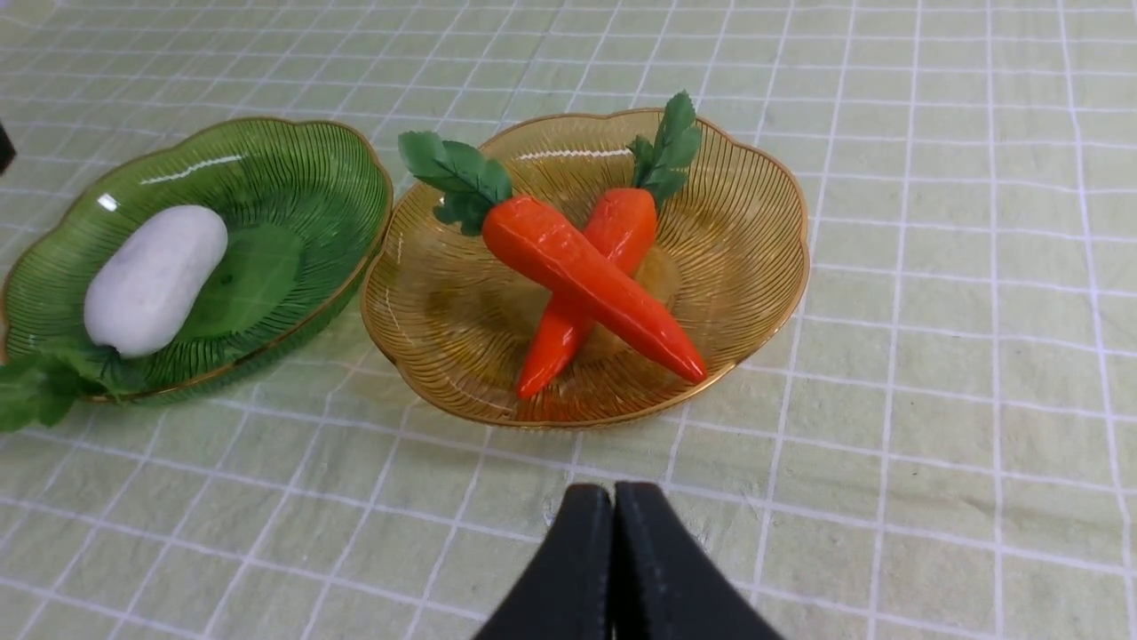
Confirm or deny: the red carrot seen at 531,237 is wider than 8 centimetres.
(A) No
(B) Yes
A
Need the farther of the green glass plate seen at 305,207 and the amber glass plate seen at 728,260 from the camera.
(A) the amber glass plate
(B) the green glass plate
B
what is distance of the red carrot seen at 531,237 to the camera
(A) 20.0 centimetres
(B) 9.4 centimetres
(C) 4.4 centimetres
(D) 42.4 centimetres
D
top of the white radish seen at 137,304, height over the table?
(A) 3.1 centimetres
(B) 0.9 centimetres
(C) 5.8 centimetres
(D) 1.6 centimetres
C
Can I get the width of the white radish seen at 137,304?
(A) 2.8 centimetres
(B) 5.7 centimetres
B
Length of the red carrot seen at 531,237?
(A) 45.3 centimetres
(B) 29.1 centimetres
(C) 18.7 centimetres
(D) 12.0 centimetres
C
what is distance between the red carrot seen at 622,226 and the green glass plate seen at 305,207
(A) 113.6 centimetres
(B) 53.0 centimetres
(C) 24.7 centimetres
C
